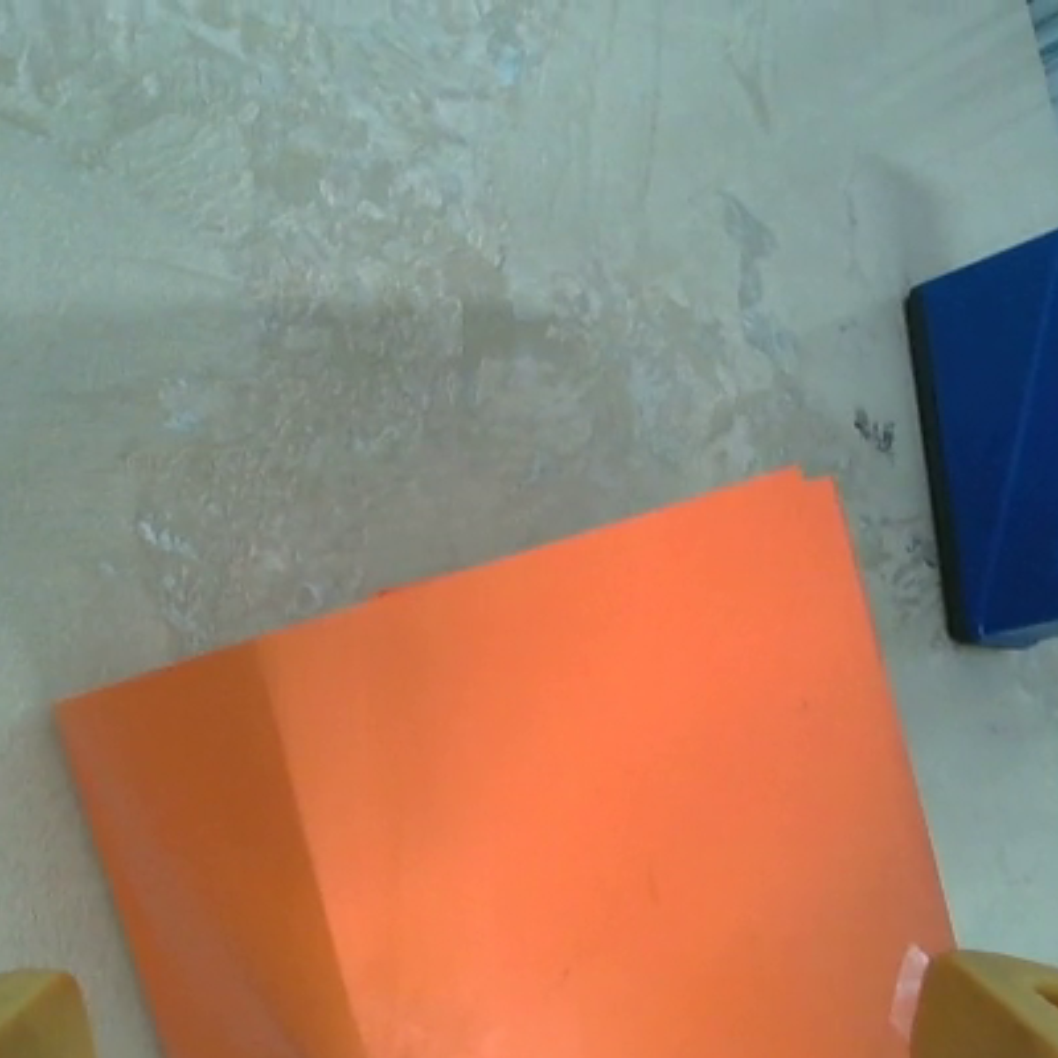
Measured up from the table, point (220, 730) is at five centimetres.
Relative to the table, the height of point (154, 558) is zero centimetres.
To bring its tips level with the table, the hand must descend eleven centimetres.
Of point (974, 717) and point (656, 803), point (974, 717) is lower.
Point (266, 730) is seven centimetres above the table.
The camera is eighteen centimetres above the table.
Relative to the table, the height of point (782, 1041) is eight centimetres.
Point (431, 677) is seven centimetres above the table.
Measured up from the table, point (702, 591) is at eight centimetres.
